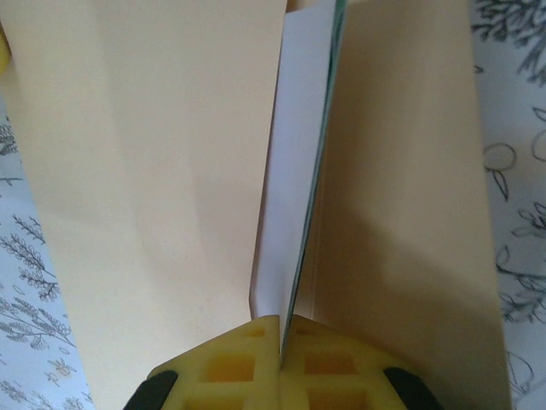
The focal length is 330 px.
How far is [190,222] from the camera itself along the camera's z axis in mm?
103

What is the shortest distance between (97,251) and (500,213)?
0.422ft

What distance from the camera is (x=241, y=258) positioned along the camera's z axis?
0.102 metres

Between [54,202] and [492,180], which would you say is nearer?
[492,180]

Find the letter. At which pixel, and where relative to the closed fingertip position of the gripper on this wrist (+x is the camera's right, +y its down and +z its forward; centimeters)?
(294,171), offset (0.3, -4.4, -1.3)

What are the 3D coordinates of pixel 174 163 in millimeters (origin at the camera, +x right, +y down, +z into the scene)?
(-29, -12, 96)

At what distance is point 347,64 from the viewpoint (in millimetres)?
71

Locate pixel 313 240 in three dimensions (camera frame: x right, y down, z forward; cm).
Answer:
(1.0, 1.0, 8.9)

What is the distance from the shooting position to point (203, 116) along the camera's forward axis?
0.284 feet

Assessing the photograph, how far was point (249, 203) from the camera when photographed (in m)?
0.093

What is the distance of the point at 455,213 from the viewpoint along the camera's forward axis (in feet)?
0.243

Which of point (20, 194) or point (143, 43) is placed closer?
point (143, 43)

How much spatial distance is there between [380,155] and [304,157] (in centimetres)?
1.7

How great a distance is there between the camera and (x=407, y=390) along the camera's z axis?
5.6 cm

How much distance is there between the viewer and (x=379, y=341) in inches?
3.63

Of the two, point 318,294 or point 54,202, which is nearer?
point 318,294

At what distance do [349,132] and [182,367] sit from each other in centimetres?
6.1

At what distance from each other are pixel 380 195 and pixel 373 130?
0.050 ft
